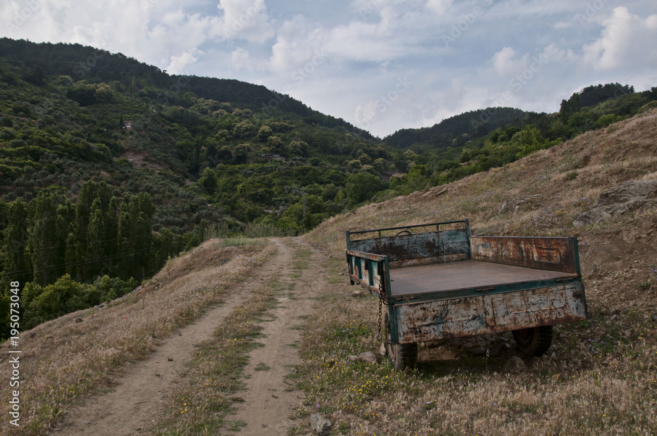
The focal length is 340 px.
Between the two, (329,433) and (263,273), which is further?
(263,273)

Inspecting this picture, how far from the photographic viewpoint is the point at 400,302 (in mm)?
3691

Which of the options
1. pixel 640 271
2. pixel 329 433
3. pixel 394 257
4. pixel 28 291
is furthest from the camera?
pixel 28 291

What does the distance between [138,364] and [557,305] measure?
5944mm

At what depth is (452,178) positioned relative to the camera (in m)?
41.7

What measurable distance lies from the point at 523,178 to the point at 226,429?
20.3 metres

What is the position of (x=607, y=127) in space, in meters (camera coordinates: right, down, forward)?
(15.37, -4.98, 18.80)

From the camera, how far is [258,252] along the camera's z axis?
20.6 meters

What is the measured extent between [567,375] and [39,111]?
102 m

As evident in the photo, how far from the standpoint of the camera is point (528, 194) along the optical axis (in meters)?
14.0

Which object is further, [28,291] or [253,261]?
[28,291]

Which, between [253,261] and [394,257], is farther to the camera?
[253,261]

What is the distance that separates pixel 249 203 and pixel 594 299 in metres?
68.0

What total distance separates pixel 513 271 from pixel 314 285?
7.55 metres

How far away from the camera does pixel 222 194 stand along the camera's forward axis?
75750mm

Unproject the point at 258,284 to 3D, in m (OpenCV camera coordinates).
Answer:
(-2.46, 2.34, 11.98)

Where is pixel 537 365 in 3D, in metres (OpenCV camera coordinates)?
(2.47, 1.74, 4.02)

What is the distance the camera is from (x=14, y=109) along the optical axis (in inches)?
2744

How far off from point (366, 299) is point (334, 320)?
6.33ft

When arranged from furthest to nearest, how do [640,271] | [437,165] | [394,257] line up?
[437,165], [394,257], [640,271]

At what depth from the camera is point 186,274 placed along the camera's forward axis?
18.9 m

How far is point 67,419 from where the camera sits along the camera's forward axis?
372 cm

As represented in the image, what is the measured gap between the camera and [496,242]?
20.5 feet
